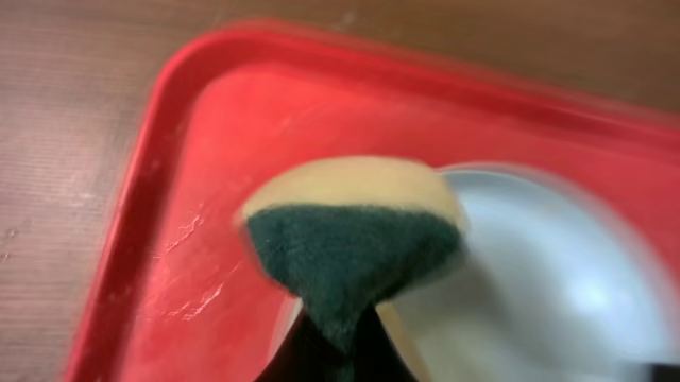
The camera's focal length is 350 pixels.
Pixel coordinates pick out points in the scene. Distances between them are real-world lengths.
The segment joining pixel (615, 340) and pixel (595, 115) has a length of 11.9cm.
Pixel (615, 340) is at a depth of 16.6cm.
The camera sees pixel (247, 306) at a depth of 15.2cm.
Between pixel (201, 74) and pixel (595, 115), the greater distance from the camera belongs to pixel (595, 115).
Going straight from pixel (247, 306) to pixel (617, 175) covers 21.0cm.
Of pixel (247, 148) and pixel (617, 175), the one in front from the camera's view is pixel (247, 148).
Along the camera's viewing axis, pixel (452, 185) is 17.2cm out.
